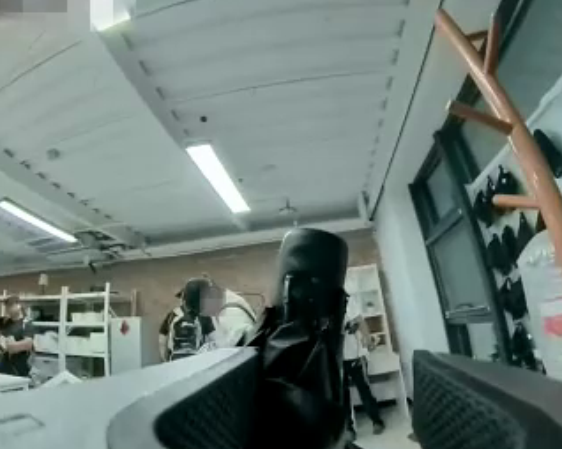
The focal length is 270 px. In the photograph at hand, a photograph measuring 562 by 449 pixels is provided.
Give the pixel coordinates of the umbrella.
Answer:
[303,350]

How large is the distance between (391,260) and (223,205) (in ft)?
7.415

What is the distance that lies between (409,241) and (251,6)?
8.066 ft

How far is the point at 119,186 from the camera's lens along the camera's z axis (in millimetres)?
2924

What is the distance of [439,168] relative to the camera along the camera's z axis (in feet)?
7.504

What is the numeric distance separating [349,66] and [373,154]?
121.5 cm

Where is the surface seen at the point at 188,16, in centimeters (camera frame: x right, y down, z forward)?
(-58.6, -120.4, 133.6)

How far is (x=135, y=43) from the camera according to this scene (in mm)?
1444

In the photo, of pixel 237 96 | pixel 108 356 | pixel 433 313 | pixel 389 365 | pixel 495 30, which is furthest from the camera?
pixel 108 356

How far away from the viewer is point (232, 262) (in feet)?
12.971

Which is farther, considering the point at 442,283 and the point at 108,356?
the point at 108,356

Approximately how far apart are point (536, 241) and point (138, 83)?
218.4 cm

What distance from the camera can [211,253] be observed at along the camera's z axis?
160.26 inches

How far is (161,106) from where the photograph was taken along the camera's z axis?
74.50 inches

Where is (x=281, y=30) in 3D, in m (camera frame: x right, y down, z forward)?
(-0.031, -1.199, 1.458)

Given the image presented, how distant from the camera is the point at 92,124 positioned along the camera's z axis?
2.025 m

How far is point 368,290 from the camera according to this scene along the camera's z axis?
3282 millimetres

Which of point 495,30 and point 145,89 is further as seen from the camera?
point 145,89
